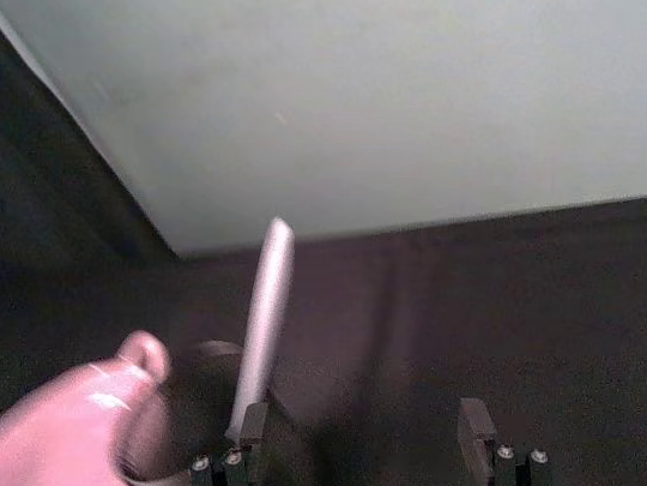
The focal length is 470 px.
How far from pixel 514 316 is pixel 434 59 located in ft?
1.407

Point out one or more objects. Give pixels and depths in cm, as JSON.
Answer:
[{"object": "spoon", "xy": [264, 315], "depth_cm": 22.7}]

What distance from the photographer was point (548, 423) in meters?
0.293

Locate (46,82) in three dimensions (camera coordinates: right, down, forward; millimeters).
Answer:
(-493, -286, 840)

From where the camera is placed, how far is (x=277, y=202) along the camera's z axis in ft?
3.011

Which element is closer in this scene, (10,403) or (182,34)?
(10,403)

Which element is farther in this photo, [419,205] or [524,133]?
[419,205]

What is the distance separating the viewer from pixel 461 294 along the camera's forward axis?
38.9 cm

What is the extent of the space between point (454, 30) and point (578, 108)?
203 millimetres

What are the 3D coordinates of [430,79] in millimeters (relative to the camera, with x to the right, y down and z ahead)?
(154, -234, 673)

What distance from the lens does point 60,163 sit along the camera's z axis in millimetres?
886

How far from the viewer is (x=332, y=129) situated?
776mm

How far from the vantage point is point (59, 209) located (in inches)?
35.67

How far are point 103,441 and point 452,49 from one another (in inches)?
23.73

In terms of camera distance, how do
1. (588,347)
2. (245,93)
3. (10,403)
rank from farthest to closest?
(245,93) → (10,403) → (588,347)

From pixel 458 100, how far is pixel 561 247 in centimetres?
36.5

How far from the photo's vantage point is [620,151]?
0.661m

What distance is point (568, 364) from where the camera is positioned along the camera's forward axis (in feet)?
1.032
